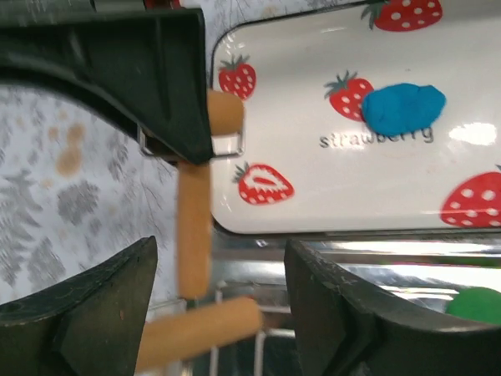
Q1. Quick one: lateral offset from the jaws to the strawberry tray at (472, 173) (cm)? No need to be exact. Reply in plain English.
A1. Compared with the fingertips, the strawberry tray sits off to the side by 24 centimetres to the right.

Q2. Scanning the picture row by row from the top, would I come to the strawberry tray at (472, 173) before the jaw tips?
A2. Yes.

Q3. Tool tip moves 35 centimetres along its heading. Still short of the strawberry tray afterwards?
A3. no

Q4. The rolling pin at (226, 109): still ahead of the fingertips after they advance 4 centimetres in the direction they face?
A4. yes

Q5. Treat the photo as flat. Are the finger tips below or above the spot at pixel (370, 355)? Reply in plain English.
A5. The finger tips appear above the spot at pixel (370, 355) in the photo.

